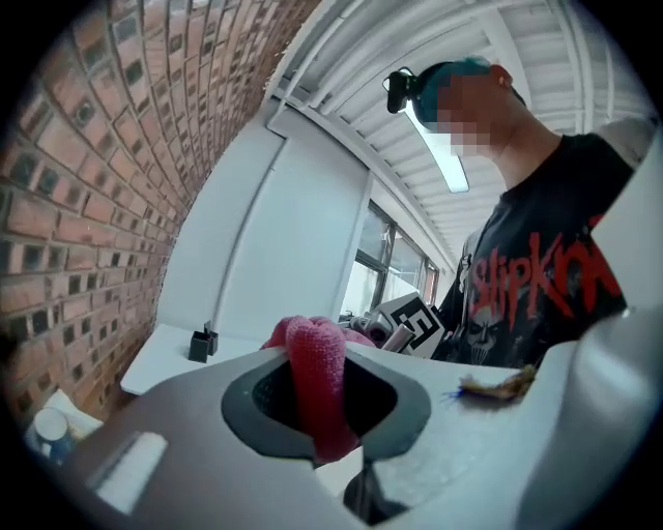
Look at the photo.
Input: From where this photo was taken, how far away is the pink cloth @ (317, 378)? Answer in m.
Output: The camera is 0.069 metres from the pink cloth @ (317, 378).
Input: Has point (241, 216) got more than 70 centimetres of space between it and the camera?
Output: yes
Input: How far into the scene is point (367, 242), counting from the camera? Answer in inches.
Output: Estimated at 85.6 inches.
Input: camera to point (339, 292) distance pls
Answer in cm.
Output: 145.2 centimetres.
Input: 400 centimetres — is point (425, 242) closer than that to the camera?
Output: yes
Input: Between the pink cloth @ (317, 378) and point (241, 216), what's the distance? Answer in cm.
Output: roughly 116.1 centimetres
